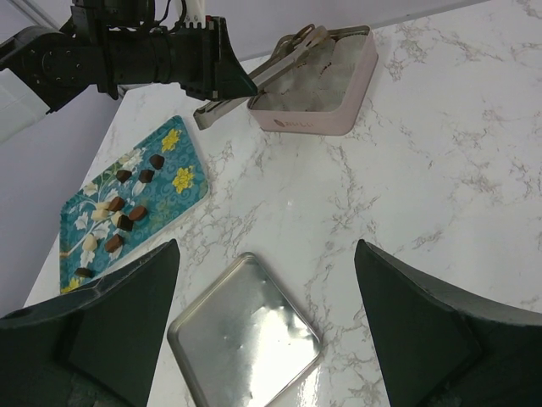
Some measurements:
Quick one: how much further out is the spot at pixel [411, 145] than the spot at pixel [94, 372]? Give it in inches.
15.4 inches
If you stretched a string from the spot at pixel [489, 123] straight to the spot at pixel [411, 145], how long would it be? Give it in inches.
3.9 inches
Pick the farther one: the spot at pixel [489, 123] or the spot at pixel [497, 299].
the spot at pixel [489, 123]
